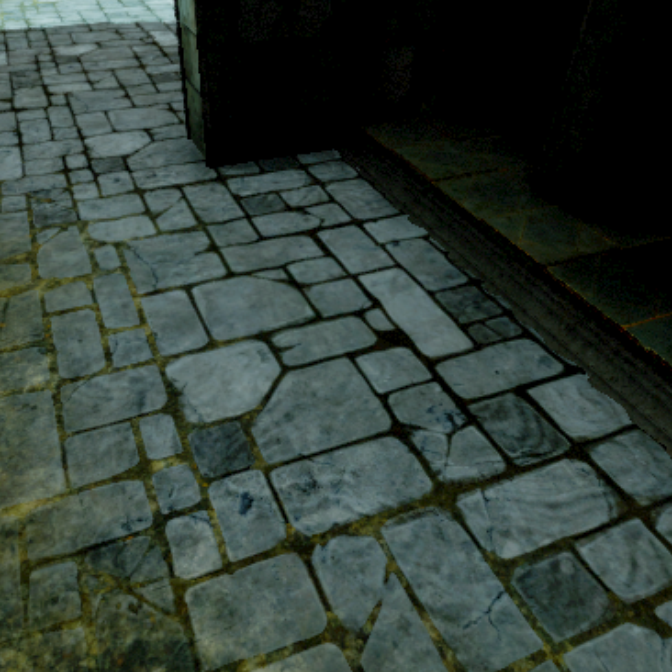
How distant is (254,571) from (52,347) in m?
2.31

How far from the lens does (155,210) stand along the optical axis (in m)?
5.74

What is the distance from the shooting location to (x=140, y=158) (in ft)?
21.8

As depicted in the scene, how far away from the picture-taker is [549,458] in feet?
12.1

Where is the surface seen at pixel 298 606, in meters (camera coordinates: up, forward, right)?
(-1.32, 2.81, -0.19)

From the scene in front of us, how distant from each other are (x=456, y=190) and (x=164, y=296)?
2937mm

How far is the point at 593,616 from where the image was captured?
2.93 metres

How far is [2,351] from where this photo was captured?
402 centimetres

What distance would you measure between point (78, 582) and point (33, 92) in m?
7.79

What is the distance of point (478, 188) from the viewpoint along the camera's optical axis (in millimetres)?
5809

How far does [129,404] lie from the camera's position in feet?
12.2

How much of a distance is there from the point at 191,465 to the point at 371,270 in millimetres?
2468

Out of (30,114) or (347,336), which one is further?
(30,114)

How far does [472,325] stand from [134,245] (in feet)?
9.92

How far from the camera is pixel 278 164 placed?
6715mm

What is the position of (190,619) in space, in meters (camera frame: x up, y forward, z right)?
(-1.36, 2.70, -0.70)

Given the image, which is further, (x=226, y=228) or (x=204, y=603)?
(x=226, y=228)

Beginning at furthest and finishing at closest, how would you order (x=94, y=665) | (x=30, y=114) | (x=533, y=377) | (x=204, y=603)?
(x=30, y=114)
(x=533, y=377)
(x=204, y=603)
(x=94, y=665)

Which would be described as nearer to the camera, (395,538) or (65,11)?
(395,538)

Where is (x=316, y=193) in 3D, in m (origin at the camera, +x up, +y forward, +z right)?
(1.48, 6.21, -0.23)

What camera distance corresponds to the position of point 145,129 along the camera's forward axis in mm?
7337

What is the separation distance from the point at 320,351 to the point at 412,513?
1413mm

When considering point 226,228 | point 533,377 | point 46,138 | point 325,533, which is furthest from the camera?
point 46,138
